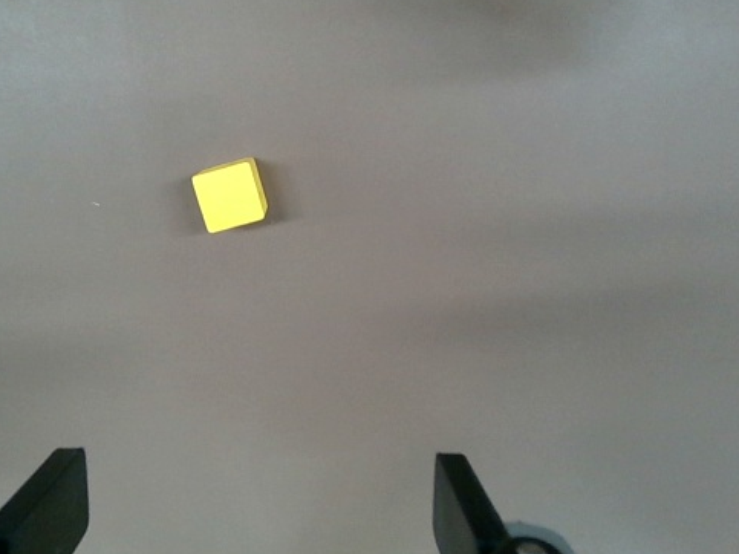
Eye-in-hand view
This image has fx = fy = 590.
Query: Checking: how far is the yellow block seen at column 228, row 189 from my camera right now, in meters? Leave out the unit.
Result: 0.481
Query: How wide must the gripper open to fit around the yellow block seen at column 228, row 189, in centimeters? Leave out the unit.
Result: 5.4
